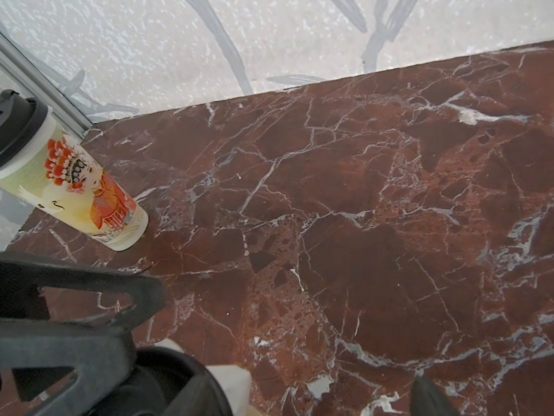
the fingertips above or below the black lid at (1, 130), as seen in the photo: below
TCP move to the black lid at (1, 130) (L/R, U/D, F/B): 28 cm left, 0 cm up, 23 cm forward
